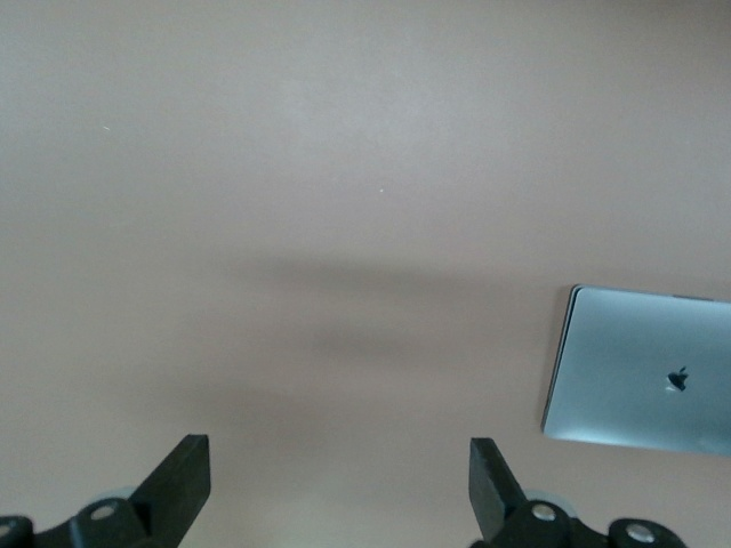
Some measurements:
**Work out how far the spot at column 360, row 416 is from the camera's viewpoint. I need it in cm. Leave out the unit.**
59.1

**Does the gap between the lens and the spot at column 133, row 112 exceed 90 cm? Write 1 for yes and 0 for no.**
0

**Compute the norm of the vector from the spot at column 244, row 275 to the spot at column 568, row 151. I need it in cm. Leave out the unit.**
41.5

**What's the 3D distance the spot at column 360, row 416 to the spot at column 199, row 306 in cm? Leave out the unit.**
25.4

